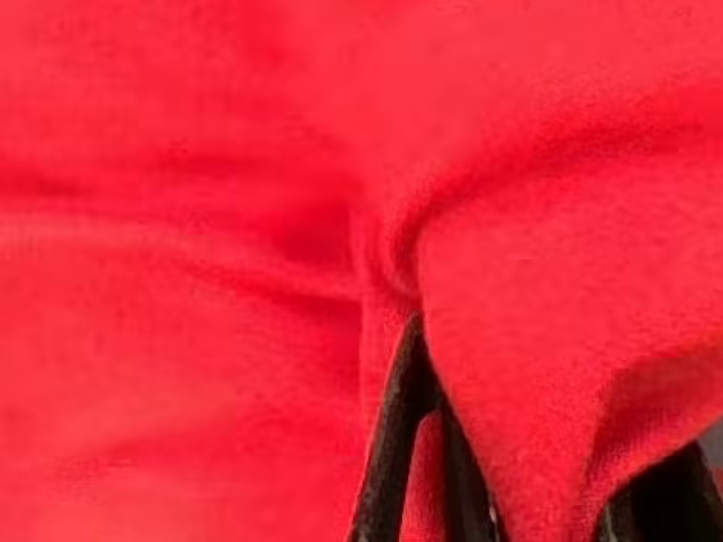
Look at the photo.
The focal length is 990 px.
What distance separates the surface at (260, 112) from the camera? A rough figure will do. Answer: 18 centimeters
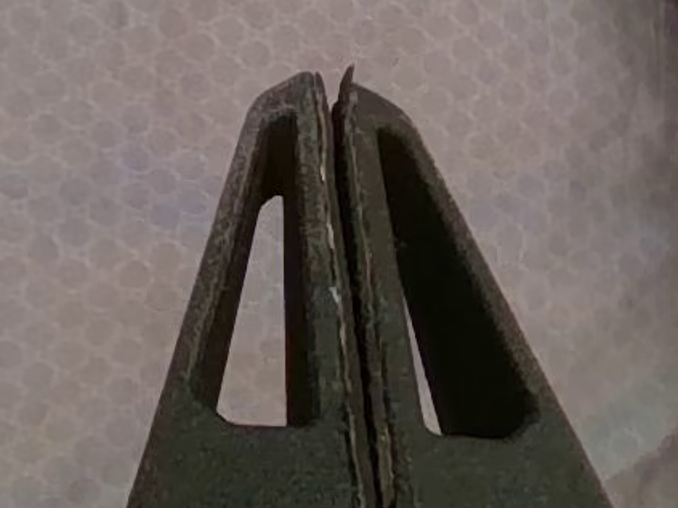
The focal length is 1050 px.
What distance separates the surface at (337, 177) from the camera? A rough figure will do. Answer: 11 centimeters
